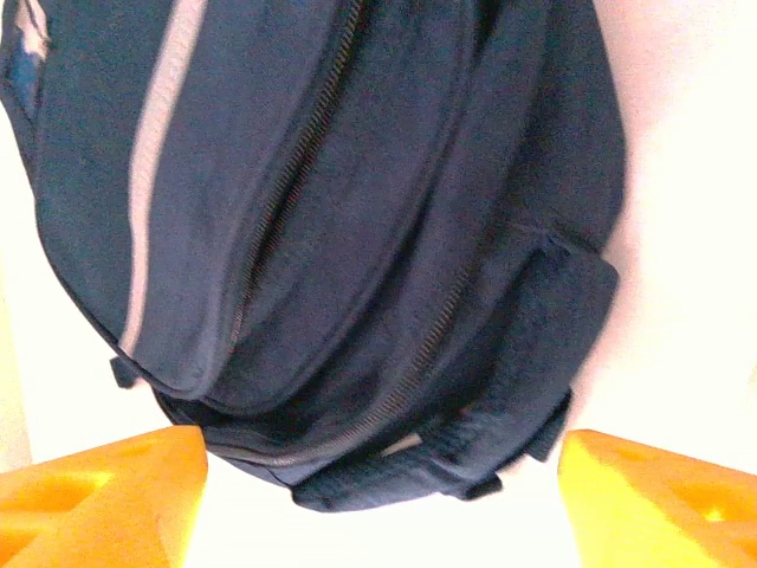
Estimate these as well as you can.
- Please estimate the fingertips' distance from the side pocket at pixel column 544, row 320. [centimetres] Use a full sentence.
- The separation between the fingertips and the side pocket at pixel column 544, row 320 measures 6.4 centimetres.
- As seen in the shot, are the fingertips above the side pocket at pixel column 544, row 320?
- No.
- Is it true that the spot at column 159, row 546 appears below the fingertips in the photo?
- Yes.
